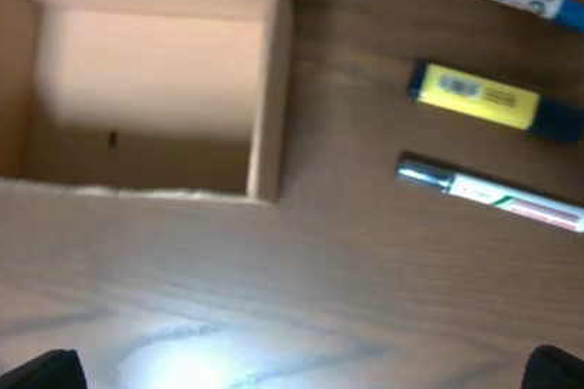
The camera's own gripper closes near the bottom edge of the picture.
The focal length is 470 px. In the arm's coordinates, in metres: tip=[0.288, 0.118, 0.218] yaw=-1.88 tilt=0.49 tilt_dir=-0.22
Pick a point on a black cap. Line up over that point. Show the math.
Black cap: at (558, 122)
Spot straight below the gripper: (314, 283)
Offset right in the image ≈ 0.159 m
Offset up in the image ≈ 0.107 m
Image right, in the arm's axes = (cos(yaw), sin(yaw)) = (cos(-1.88), sin(-1.88)) = (-0.304, -0.953)
Image up, in the arm's axes = (-sin(yaw), cos(yaw)) = (0.953, -0.304)
Move = offset right · image right + offset up · image up = 0.159 · (-0.304, -0.953) + 0.107 · (0.953, -0.304) = (0.054, -0.184) m
Target = tip + move = (0.288, 0.118) + (0.054, -0.184) = (0.342, -0.066) m
Distance to move = √(0.054² + (-0.184)²) = 0.192 m
Lined up already (within 0.02 m)? 0.192 ≥ 0.02, so no
